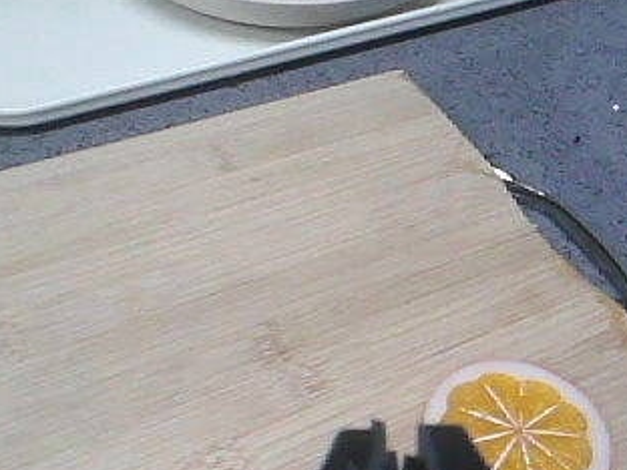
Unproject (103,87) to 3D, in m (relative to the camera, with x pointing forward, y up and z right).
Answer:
(0.430, 0.062, -0.088)

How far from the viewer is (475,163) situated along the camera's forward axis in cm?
40.0

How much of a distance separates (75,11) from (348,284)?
226 mm

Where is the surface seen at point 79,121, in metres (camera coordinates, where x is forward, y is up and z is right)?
(0.437, 0.049, -0.100)

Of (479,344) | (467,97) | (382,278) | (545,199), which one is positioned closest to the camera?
(479,344)

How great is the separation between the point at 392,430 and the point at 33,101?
230mm

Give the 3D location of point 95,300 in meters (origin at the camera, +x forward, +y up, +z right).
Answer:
(0.344, -0.022, -0.074)

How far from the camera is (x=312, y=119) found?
0.418m

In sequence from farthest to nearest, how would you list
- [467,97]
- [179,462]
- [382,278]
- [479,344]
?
[467,97]
[382,278]
[479,344]
[179,462]

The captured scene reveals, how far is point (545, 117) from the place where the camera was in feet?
1.474

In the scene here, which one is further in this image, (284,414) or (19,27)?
(19,27)

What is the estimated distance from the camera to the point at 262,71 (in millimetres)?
469

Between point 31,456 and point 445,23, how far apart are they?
12.15 inches

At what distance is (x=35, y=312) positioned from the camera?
339 mm

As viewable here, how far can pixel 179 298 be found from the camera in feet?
1.133

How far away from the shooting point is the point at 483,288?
351 mm

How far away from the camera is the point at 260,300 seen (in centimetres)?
34.5

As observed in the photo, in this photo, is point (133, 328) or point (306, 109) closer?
point (133, 328)

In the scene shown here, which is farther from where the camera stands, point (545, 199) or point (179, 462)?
point (545, 199)

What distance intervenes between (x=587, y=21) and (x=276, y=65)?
0.166 metres

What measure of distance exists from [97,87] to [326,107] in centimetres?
10.4

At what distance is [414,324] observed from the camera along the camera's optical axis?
33.8 cm

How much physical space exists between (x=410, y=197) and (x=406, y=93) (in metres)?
0.068
